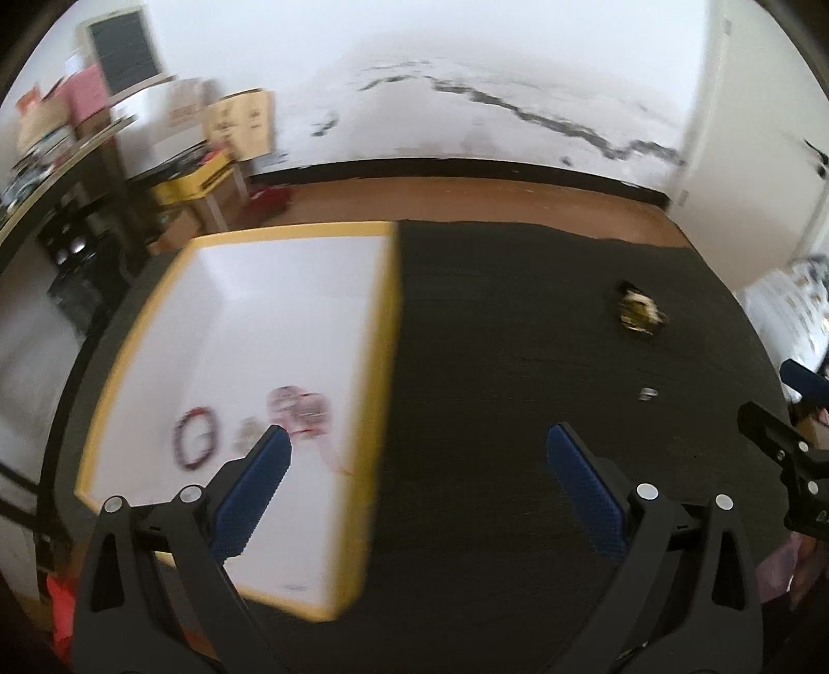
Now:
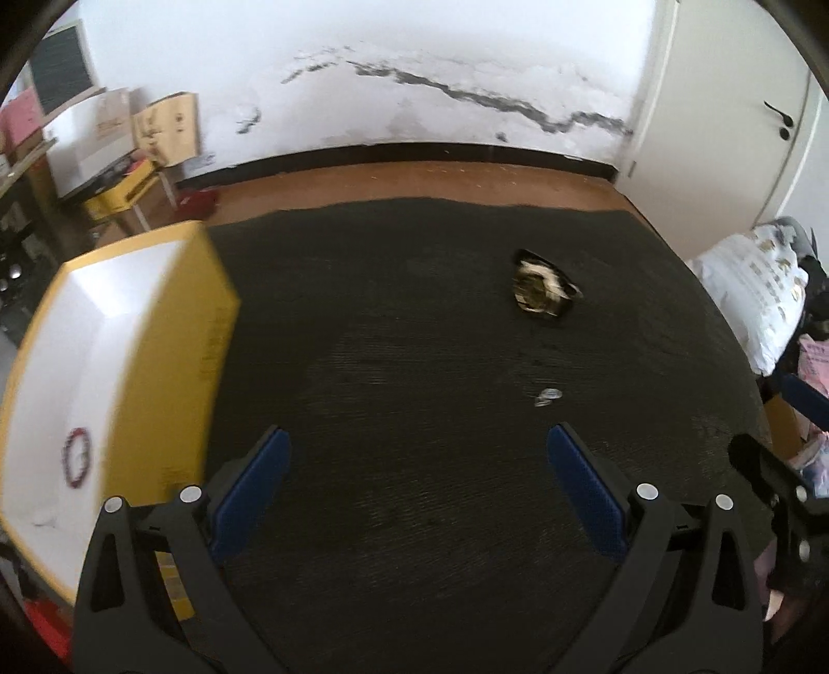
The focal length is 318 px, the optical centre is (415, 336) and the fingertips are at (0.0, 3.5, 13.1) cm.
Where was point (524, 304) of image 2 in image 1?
[628, 324]
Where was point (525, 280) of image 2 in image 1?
[630, 305]
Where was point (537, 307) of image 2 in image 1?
[639, 327]
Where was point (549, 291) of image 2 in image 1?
[648, 315]
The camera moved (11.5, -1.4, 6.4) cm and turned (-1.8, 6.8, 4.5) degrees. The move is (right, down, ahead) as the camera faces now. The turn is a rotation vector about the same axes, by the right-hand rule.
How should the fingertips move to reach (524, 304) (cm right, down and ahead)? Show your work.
Match in image 1: (628, 324)
Lens distortion: too large to triangulate
Estimated depth ≈ 29.3 cm
Right of the camera ≈ 10.4 cm
Down from the camera ≈ -3.1 cm
Offset = (right, down, depth) − fingertips = (10.4, -3.1, 29.3) − (0.0, 3.5, 13.1) = (10.4, -6.6, 16.2) cm
Between the fingers? no
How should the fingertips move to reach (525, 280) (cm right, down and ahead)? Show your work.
Match in image 1: (630, 305)
Lens distortion: too large to triangulate
Estimated depth ≈ 28.4 cm
Right of the camera ≈ 10.4 cm
Down from the camera ≈ -5.3 cm
Offset = (right, down, depth) − fingertips = (10.4, -5.3, 28.4) − (0.0, 3.5, 13.1) = (10.4, -8.8, 15.3) cm
Between the fingers? no
